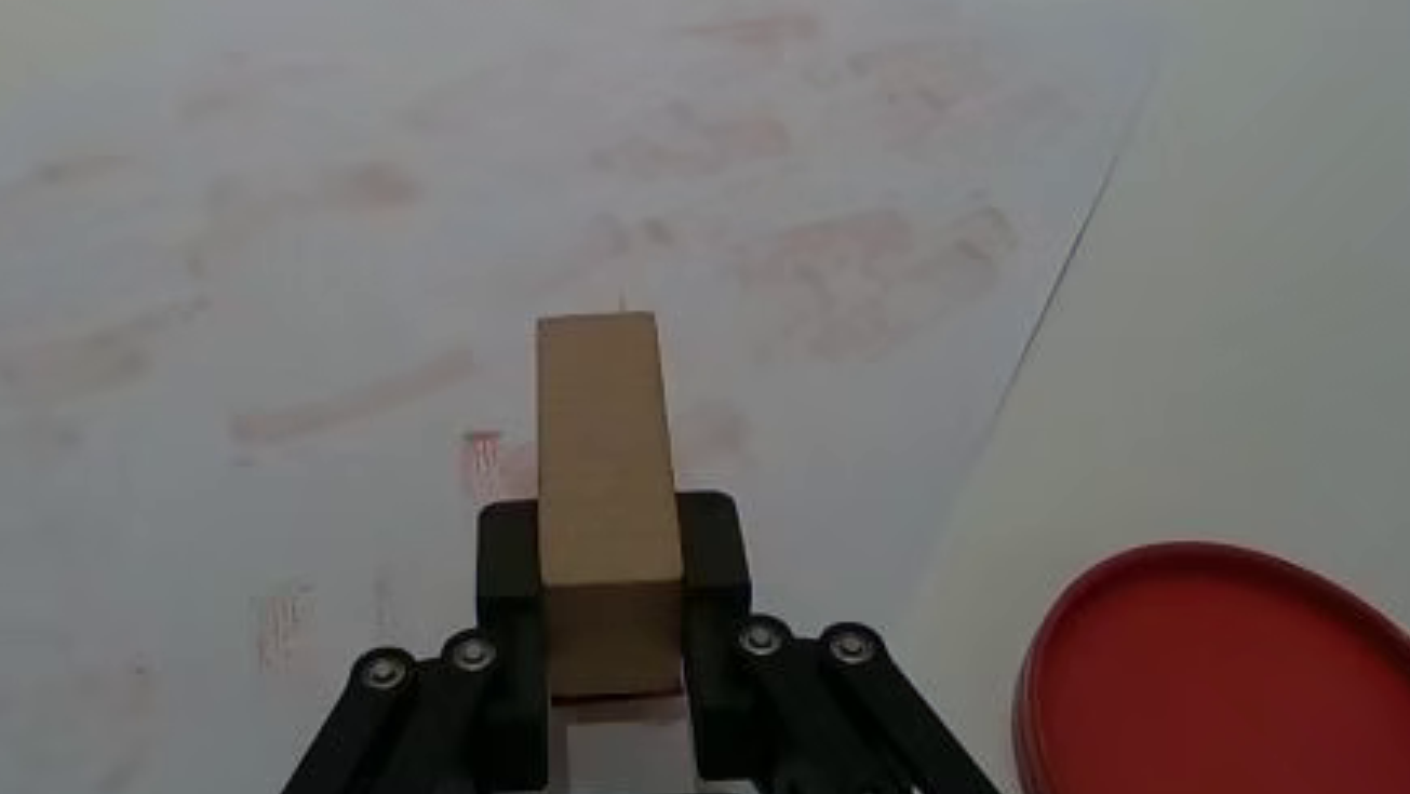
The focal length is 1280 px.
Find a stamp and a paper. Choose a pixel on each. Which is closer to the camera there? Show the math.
Stamp: pixel (604, 461), depth ≈ 17.5 cm
Paper: pixel (354, 273), depth ≈ 25.0 cm
Comparison: 17.5 < 25.0
Closer to the camera: stamp
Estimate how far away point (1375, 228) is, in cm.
27.0
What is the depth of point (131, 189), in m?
0.264
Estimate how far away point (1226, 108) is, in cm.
29.5
